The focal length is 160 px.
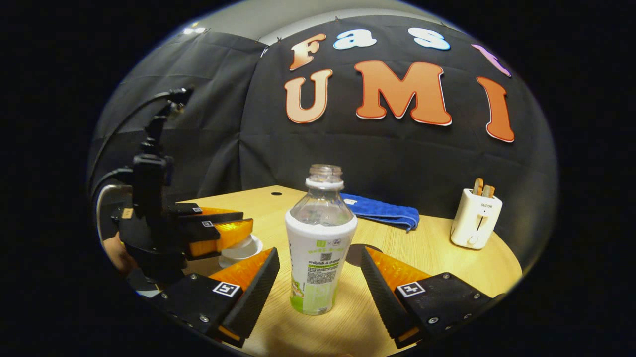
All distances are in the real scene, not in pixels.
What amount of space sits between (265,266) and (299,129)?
626mm

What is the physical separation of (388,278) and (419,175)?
17.86 inches

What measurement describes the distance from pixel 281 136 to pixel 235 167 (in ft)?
1.068

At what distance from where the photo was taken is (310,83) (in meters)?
0.562

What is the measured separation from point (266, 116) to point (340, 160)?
46.3 cm

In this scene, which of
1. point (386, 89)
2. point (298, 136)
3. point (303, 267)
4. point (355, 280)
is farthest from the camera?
point (298, 136)

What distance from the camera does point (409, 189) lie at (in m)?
0.460

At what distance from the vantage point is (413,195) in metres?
0.457

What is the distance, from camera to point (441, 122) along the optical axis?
0.346 m

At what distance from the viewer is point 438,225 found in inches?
14.96

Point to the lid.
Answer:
(237,246)

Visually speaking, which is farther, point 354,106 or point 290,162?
point 290,162

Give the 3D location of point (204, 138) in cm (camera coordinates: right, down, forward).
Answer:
(-64.4, -28.1, 68.5)

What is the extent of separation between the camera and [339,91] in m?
0.509

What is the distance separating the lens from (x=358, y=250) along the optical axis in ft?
0.956

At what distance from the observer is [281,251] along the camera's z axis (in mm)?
277

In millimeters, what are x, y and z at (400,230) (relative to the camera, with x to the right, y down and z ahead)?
(223, 148, 375)

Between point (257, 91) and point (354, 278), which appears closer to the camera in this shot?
point (354, 278)
